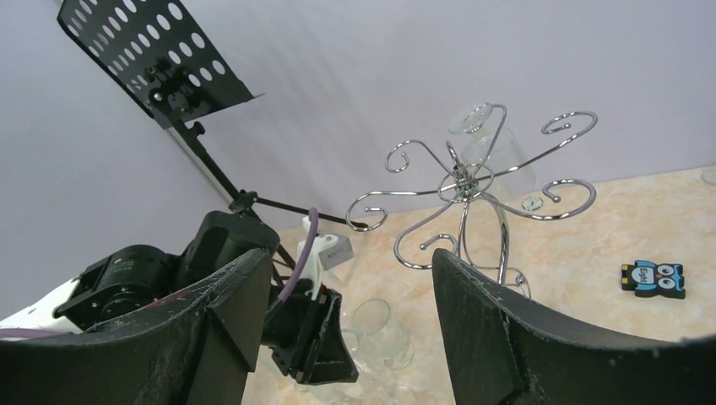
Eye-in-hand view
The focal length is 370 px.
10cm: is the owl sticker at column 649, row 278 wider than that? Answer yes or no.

no

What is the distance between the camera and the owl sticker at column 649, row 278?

51.2cm

